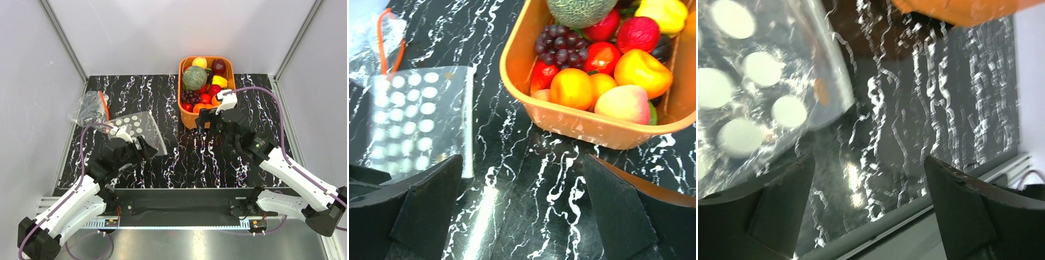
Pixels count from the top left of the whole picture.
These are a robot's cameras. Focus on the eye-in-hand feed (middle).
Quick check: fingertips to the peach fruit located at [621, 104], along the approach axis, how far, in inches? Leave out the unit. 5.1
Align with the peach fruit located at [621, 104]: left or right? right
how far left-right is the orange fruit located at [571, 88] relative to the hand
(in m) right: 0.072
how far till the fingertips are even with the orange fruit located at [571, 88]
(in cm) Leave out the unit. 17.0
